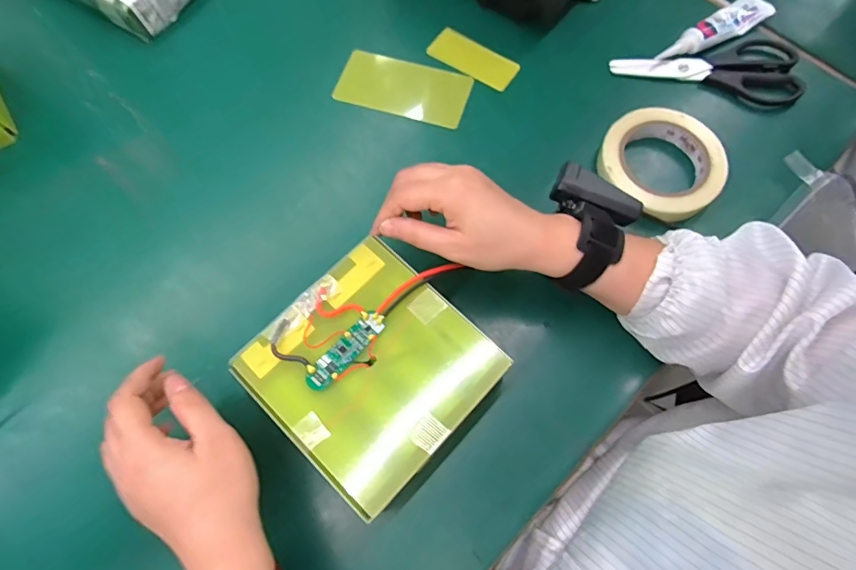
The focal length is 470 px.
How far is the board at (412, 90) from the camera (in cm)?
49.8
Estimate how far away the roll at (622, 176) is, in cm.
45.7
